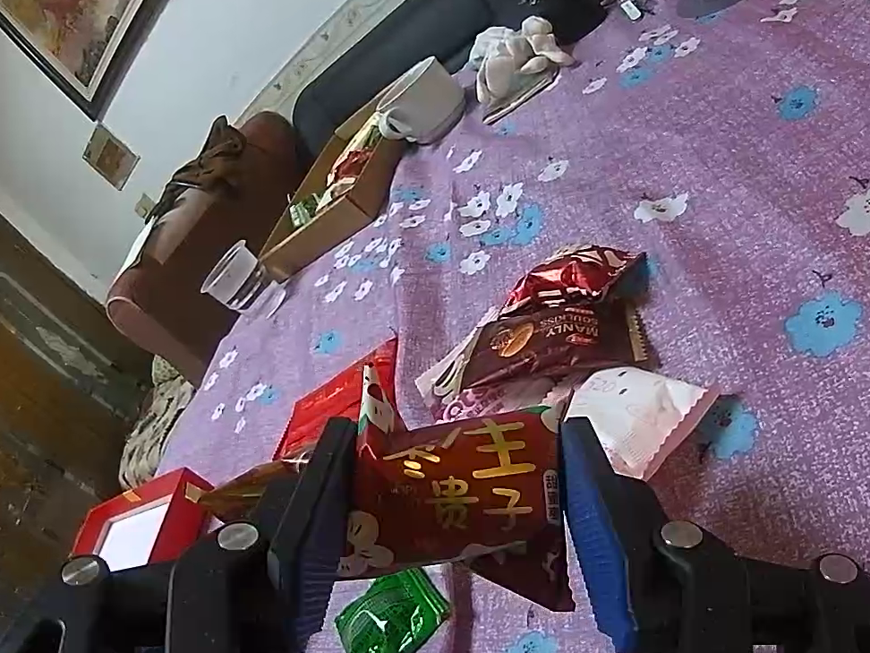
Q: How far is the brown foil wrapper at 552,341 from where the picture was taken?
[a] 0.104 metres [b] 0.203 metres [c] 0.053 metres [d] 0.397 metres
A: b
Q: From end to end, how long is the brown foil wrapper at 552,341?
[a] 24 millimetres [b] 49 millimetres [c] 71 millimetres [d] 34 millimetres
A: c
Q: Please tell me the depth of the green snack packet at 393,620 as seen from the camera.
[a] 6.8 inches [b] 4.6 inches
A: a
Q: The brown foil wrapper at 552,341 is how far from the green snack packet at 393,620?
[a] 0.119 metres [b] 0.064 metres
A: a
